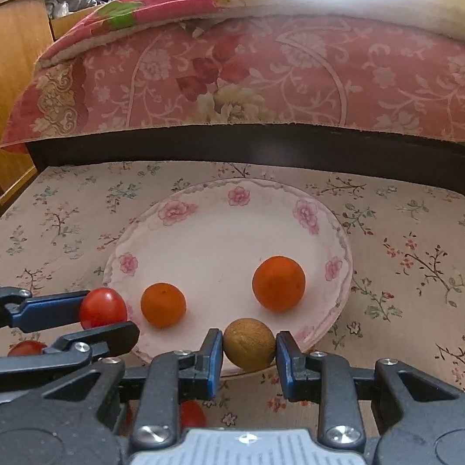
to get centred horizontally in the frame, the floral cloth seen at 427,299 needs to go left.
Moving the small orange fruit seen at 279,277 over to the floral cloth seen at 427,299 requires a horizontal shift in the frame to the right.
